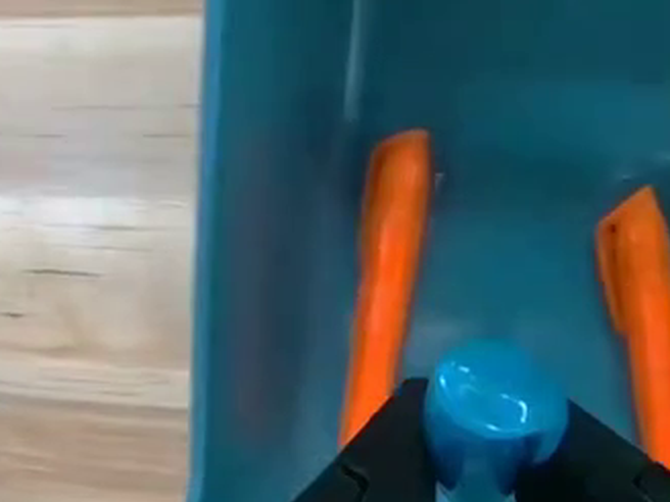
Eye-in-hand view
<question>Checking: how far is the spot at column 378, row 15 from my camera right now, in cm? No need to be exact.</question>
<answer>15</answer>
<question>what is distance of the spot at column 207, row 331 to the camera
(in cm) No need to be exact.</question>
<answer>13</answer>
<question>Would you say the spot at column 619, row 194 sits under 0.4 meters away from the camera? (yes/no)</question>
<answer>yes</answer>
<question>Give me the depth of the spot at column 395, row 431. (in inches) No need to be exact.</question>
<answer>3</answer>
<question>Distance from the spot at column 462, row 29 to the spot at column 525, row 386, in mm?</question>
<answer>94</answer>
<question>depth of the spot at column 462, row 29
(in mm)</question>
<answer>148</answer>
